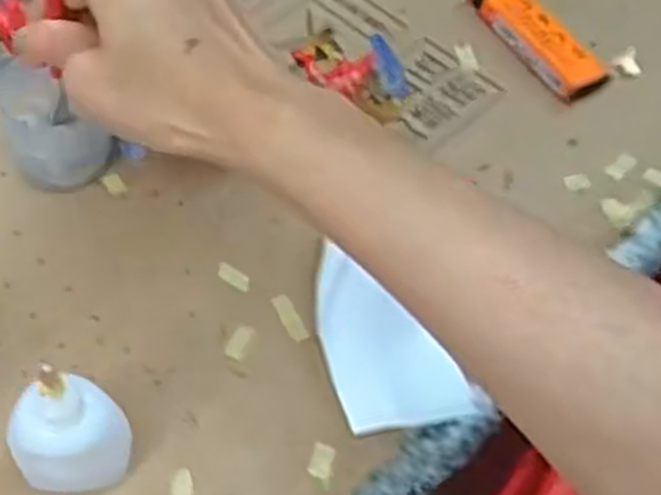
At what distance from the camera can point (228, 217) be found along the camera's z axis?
0.426m

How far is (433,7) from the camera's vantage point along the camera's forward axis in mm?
511

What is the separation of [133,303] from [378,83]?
0.163 m

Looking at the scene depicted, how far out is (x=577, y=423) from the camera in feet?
0.886

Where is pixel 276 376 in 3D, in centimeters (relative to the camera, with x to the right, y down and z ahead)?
(-2.5, 5.3, 38.6)

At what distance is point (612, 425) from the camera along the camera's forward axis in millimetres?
263

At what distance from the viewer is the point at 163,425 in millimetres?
365

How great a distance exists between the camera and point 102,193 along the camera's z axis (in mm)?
420

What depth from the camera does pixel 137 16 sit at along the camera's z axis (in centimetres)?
31.3

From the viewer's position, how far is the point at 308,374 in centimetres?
38.8

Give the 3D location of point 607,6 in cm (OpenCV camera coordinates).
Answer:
(13.1, -12.3, 52.6)

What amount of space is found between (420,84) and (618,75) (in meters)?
0.092

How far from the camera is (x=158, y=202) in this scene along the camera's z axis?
1.390ft

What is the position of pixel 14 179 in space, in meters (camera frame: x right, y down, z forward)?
(-0.151, -0.033, 0.416)

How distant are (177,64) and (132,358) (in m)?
0.132
